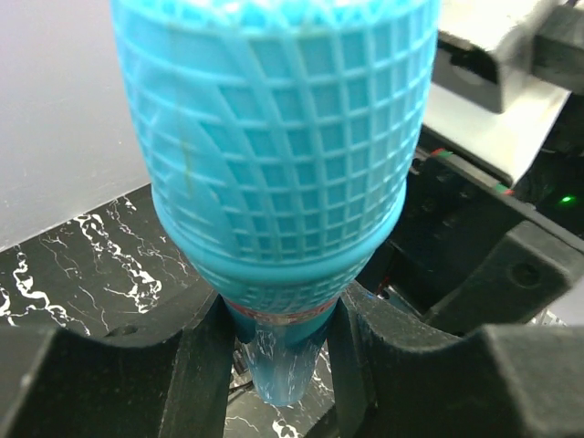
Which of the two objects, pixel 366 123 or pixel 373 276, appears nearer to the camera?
pixel 366 123

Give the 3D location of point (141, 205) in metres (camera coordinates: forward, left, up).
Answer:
(0.713, 0.287, 0.032)

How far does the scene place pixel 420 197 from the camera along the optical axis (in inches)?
5.51

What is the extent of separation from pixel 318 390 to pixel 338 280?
0.575 m

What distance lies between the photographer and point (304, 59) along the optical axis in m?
0.042

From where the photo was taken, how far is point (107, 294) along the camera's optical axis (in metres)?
0.592

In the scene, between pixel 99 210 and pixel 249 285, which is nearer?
pixel 249 285

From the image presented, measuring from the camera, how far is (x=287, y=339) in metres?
0.104

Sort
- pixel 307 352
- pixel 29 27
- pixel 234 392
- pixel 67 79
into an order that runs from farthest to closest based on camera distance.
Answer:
pixel 234 392 → pixel 67 79 → pixel 29 27 → pixel 307 352

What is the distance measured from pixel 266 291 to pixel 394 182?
0.107 feet

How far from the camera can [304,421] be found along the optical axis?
1.808 feet

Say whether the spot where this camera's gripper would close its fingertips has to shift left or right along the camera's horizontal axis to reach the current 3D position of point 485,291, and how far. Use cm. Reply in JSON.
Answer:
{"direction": "right", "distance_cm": 6.9}

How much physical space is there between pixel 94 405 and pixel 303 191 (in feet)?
0.124

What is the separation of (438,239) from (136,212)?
2.175 ft

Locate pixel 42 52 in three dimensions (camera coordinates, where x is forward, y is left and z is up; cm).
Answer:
(44.9, 30.9, 21.5)

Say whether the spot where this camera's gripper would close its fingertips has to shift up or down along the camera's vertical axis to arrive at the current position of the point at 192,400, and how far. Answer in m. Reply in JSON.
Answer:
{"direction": "down", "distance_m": 0.018}

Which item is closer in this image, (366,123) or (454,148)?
(366,123)

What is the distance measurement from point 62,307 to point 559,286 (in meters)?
0.643

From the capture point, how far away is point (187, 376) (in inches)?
2.67

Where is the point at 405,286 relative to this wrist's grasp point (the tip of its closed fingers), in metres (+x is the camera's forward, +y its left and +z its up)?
(0.036, -0.065, -0.015)

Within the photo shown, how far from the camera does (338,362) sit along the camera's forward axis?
3.93 inches

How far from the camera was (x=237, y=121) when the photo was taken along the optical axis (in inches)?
1.84

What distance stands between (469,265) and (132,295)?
1.906 ft

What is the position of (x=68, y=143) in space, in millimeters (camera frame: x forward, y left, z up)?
(559, 341, 123)

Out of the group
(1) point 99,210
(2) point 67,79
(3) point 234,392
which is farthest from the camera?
(1) point 99,210

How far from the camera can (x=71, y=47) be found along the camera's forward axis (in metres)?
0.469

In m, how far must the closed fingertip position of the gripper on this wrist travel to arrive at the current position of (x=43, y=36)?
0.483
